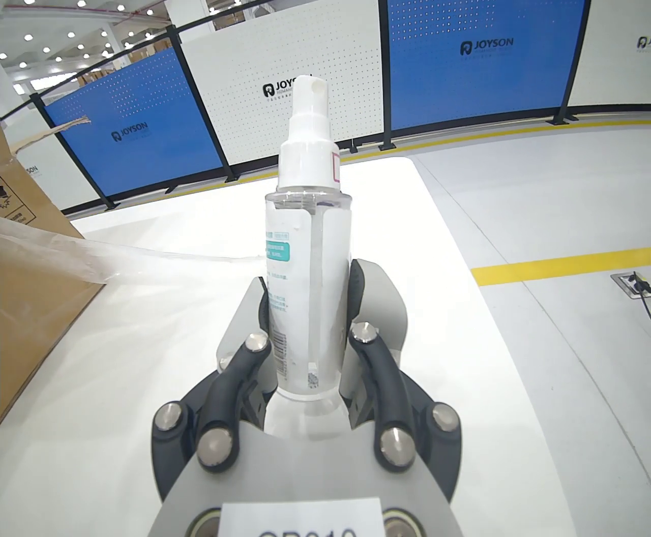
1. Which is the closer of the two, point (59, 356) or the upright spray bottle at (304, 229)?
The upright spray bottle at (304, 229)
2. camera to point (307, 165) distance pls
9.5 cm
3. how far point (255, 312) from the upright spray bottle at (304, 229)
3.9 cm
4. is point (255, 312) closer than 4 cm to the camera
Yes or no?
No
